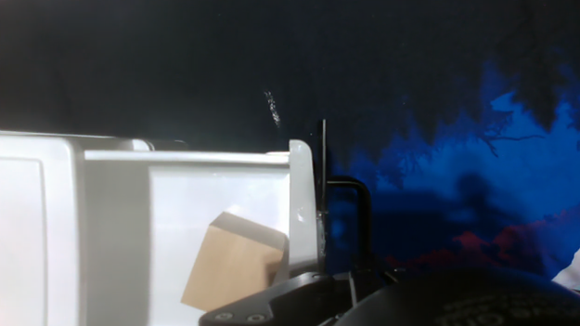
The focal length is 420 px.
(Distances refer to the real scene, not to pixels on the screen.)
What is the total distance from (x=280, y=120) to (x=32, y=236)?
0.238 m

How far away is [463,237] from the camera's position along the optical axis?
397 mm

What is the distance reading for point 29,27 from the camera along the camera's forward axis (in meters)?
0.403

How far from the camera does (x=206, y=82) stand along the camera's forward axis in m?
0.399

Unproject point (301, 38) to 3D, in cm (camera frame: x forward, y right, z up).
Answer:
(39.4, 1.0, 11.6)

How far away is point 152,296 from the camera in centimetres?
30.1

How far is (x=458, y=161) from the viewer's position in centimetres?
39.4

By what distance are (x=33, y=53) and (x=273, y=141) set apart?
0.242 metres

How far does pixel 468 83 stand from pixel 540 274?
7.66 inches

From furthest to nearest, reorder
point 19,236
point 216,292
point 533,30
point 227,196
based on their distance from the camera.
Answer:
point 533,30
point 227,196
point 216,292
point 19,236

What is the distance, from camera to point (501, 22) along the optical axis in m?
0.387

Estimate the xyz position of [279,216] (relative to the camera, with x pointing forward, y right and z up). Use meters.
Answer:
(0.299, -0.007, -0.038)

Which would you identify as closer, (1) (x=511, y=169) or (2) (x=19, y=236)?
(2) (x=19, y=236)

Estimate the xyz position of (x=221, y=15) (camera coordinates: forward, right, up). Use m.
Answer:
(0.396, -0.064, 0.138)

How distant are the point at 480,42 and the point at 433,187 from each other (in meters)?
0.141

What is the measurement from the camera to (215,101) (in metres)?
0.400

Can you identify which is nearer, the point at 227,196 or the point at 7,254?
the point at 7,254

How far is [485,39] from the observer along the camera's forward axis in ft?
1.275

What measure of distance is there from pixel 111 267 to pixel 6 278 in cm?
9.2

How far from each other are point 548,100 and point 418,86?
121mm

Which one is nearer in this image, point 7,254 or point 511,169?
point 7,254

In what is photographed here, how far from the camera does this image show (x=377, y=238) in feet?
1.311

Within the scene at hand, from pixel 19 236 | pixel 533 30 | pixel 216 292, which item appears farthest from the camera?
pixel 533 30
